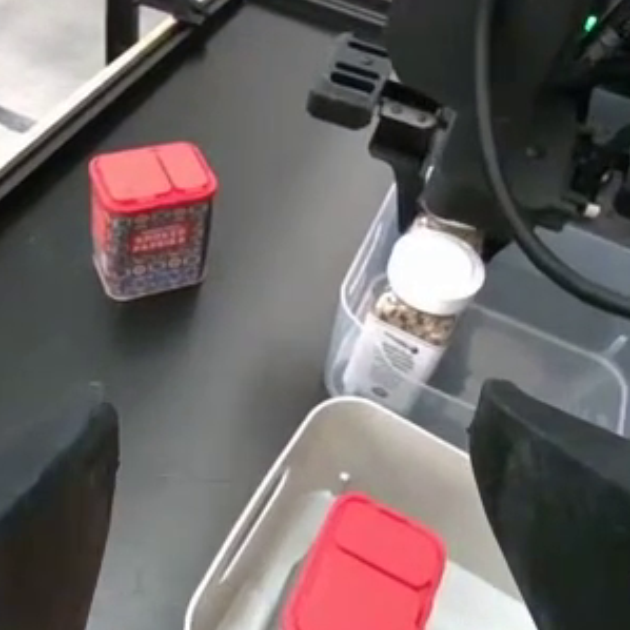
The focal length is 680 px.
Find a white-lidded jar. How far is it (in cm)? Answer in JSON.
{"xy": [437, 268], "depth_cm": 32.5}
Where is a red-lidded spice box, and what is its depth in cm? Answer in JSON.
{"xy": [154, 184], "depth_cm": 38.3}
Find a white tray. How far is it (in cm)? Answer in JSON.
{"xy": [357, 449], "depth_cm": 32.7}
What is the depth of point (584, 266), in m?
0.41
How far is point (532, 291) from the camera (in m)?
0.44
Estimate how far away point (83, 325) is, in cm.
41.8
